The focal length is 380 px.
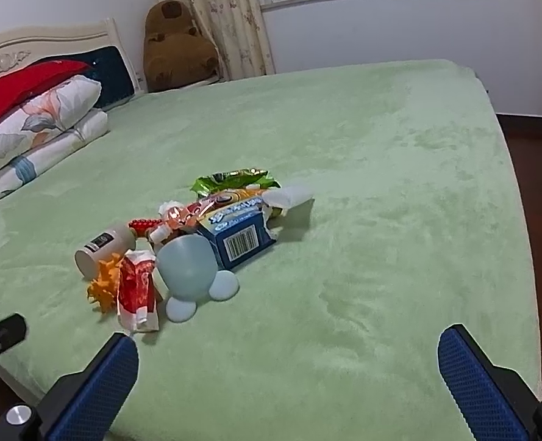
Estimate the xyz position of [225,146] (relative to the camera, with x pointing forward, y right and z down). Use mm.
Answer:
(873, -107, -175)

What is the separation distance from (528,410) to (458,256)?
1.044 ft

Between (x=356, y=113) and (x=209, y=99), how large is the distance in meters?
0.894

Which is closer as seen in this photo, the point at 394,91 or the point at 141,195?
the point at 141,195

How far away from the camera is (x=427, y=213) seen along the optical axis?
16.77 inches

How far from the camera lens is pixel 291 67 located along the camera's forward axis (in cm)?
247.9

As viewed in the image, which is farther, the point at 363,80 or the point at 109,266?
the point at 363,80

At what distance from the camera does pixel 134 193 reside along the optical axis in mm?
727

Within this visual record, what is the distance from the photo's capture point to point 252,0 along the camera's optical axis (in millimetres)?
2238

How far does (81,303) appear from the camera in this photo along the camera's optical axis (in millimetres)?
412

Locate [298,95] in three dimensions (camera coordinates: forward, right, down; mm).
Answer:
(1230, 91, -425)

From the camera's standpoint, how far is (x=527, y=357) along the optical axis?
25.4 cm

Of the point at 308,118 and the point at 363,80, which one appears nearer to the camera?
the point at 308,118

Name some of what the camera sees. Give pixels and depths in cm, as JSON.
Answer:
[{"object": "red wrapper", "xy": [137, 290], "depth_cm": 33.9}]

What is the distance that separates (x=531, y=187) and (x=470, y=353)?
173.4 centimetres

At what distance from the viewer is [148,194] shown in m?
0.699

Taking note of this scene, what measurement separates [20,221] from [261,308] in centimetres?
77.4

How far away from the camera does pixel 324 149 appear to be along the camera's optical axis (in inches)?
27.59
